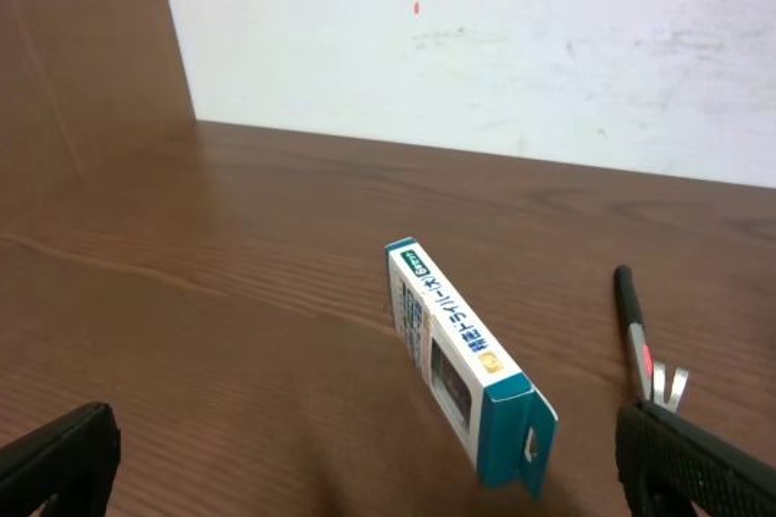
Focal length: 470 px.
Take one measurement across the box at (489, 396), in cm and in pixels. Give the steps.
Physical span ≈ 16.1 cm
Edges: (400, 239), (542, 490)
Span in the image = sqrt((542 - 400)^2 + (490 - 239)^2) = 288 px
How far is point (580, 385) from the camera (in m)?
0.305
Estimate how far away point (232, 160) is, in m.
0.603
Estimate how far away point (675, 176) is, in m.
0.550
